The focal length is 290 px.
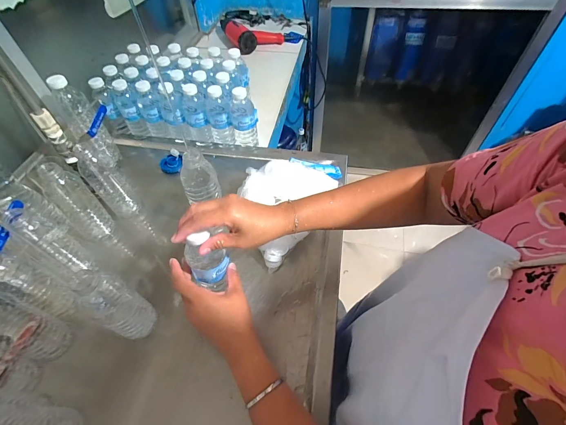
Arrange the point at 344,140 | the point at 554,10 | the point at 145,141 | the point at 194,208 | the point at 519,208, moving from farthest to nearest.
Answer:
the point at 344,140
the point at 554,10
the point at 145,141
the point at 194,208
the point at 519,208

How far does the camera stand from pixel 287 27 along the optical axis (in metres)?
1.228

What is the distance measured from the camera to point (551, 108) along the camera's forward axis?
1308 mm

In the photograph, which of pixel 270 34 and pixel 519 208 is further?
pixel 270 34

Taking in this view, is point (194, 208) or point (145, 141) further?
point (145, 141)

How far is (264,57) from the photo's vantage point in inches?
41.75

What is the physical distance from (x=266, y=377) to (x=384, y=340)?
144mm

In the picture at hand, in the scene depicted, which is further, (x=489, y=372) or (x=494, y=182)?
(x=494, y=182)

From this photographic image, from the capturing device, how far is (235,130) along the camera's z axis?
692 mm

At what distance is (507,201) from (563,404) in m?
0.180

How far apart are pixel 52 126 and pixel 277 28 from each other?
3.423 ft

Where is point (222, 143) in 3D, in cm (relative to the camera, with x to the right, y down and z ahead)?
(-15.2, -17.3, 72.6)

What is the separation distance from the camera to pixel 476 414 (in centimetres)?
18.3

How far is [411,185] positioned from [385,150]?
179.1 cm

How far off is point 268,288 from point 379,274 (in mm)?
1054

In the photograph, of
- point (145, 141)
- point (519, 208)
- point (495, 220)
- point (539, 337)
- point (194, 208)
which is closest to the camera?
point (539, 337)

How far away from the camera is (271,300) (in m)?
0.503

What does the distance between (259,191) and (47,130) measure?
38.0cm

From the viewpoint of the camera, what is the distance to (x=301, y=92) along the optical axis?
146.5 centimetres

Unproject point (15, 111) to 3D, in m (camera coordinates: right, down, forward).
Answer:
(-0.545, -0.206, 0.591)

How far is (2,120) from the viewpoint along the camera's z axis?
0.575 meters

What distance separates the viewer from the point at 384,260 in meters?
1.443

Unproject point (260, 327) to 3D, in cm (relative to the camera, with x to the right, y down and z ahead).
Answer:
(-3.7, 19.1, 47.9)
